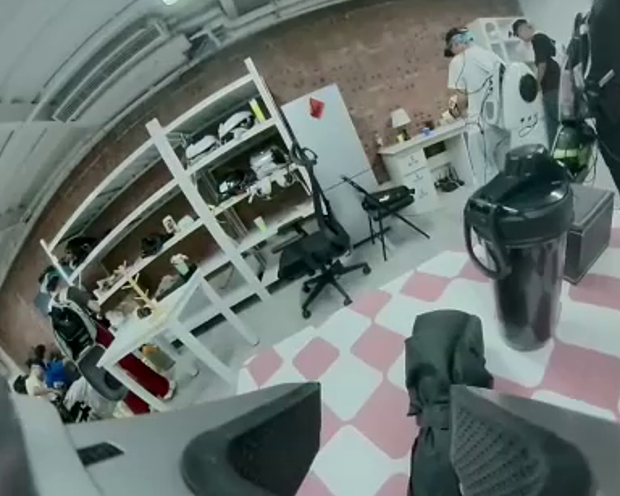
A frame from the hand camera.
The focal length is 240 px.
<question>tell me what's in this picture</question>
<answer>a tilted view of a workshop-like room with a checkered tabletop holding a few dark items in front, and shelves, chairs and people by a brick wall behind.</answer>
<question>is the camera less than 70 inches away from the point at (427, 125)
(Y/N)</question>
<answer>N</answer>
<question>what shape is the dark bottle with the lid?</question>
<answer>roughly cylindrical</answer>
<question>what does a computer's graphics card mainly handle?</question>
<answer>rendering images and video</answer>
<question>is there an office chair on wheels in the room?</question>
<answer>yes, there's a black office chair on wheels near the shelves.</answer>
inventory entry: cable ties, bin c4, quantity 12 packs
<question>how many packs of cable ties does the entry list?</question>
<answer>the entry lists 12 packs of cable ties.</answer>
